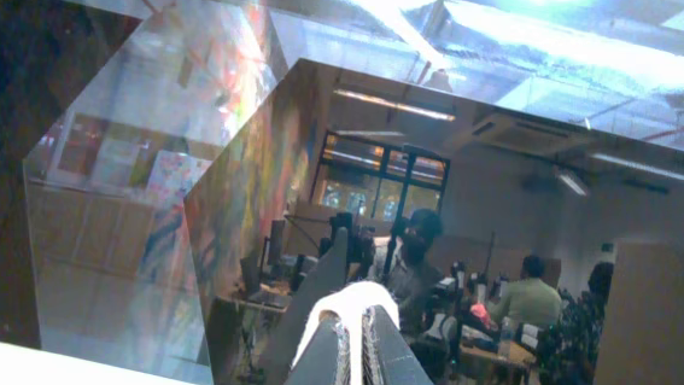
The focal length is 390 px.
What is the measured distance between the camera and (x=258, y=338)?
1.566 ft

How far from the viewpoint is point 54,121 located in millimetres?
492

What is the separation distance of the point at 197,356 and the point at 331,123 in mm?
325

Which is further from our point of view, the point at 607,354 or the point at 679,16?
the point at 607,354

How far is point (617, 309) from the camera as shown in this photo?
18.90 inches

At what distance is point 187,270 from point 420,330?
0.955 feet

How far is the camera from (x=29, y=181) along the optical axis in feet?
1.600

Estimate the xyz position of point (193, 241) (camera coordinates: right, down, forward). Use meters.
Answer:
(-0.179, 0.060, 0.483)

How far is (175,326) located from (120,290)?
0.261 ft

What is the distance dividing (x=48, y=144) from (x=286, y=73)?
30.3 centimetres

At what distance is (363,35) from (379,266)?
295 millimetres

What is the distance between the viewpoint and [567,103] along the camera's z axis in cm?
50.0

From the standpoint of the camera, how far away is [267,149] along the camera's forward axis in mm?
490

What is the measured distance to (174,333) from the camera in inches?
18.81

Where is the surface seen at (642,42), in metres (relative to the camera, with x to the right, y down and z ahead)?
(0.359, -0.179, 0.445)

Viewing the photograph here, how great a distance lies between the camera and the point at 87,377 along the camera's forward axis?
0.462 meters

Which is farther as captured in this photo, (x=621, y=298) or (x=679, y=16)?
(x=621, y=298)

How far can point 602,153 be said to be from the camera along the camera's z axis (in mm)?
496

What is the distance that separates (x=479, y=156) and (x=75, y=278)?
0.517 metres

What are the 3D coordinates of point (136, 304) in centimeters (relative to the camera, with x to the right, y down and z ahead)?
(-24.5, 13.4, 47.9)
